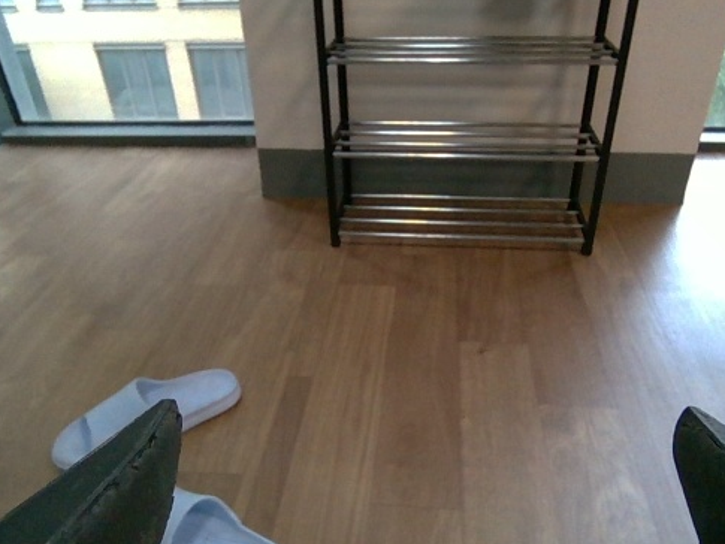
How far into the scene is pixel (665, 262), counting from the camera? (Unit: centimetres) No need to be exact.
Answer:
113 centimetres.
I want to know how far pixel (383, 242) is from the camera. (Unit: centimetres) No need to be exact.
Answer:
122 centimetres.
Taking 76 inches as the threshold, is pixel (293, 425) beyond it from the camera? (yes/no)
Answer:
No.
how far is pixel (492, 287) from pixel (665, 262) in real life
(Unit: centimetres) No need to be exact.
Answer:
36 centimetres.
